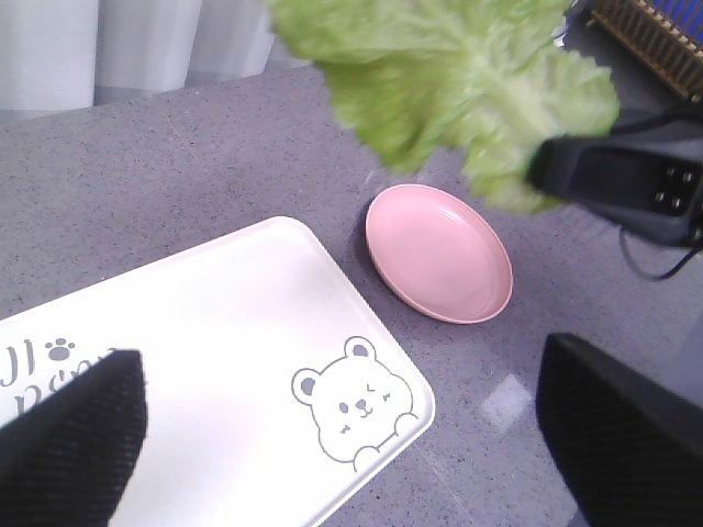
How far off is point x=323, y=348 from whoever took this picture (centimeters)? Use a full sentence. Point x=323, y=348 appears at a camera distance of 52.8 centimeters.
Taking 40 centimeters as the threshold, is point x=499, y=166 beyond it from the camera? no
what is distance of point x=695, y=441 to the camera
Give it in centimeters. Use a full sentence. Seen from the camera, point x=695, y=441 lies at a depth of 7.5 centimeters.
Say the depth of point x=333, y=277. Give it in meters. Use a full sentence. From the viewpoint of this photo, point x=333, y=277 is 0.578 meters away.
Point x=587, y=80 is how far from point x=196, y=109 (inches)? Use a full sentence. In the real scene, point x=196, y=109 and point x=587, y=80 are separated by 21.2 inches, point to point.
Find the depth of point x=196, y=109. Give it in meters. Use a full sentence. The distance between the lens and point x=196, y=109 is 0.672 meters.
